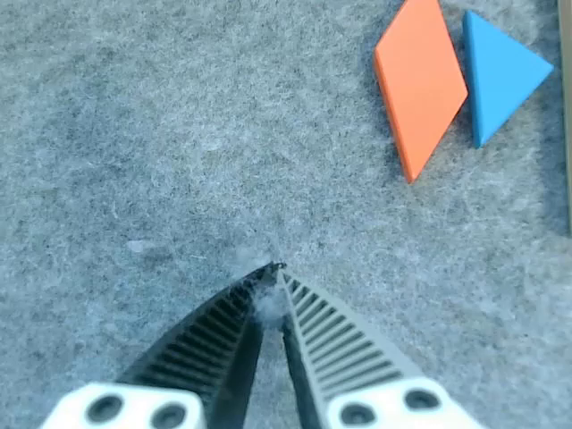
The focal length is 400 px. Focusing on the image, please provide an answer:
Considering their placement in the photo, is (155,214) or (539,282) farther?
(155,214)

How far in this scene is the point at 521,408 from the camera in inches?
4.81

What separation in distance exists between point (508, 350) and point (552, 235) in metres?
0.039

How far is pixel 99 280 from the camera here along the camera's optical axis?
0.151 m

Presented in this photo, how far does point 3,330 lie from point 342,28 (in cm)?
17.2

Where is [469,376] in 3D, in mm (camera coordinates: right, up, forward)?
(57, -50, 126)

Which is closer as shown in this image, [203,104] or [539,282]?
[539,282]

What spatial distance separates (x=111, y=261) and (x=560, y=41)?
6.82 inches

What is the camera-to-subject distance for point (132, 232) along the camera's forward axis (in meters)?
0.152

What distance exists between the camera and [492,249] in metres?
0.131

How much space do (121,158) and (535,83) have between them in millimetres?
147

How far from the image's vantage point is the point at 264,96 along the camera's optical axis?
0.153m

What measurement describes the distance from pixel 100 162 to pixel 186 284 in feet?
0.199

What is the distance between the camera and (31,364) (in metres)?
0.150

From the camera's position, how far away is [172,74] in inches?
6.33

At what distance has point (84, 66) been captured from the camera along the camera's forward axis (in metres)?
0.168

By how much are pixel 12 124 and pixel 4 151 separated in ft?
0.039

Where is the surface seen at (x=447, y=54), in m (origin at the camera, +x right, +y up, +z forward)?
(0.052, 0.052, 0.132)

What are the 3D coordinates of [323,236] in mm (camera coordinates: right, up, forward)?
(13, -8, 140)

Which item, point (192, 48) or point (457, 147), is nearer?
point (457, 147)

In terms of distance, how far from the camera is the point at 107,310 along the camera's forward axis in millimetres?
149
